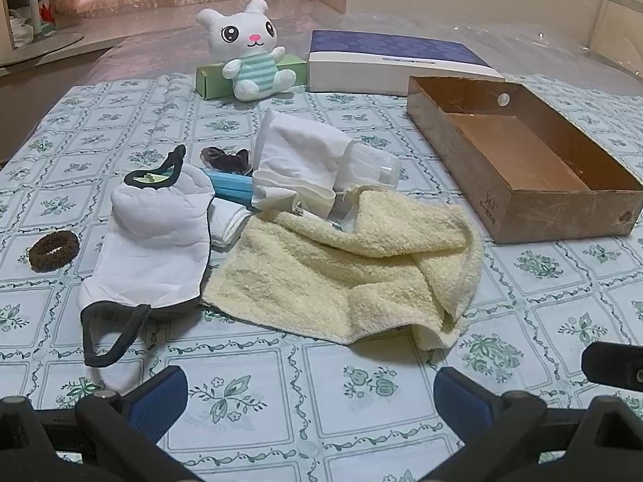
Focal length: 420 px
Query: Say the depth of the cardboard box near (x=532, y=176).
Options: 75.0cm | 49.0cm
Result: 49.0cm
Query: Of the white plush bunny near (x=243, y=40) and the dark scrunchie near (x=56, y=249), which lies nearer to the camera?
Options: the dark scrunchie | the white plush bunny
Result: the dark scrunchie
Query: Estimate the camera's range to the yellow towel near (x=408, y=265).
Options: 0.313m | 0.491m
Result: 0.313m
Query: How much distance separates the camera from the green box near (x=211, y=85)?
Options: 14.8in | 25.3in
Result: 25.3in
